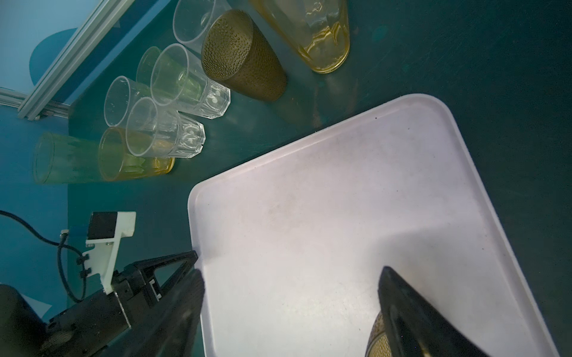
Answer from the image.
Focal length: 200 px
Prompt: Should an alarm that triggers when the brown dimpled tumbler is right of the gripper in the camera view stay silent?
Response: yes

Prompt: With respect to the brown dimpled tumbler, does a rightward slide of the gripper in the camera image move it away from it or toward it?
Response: away from it

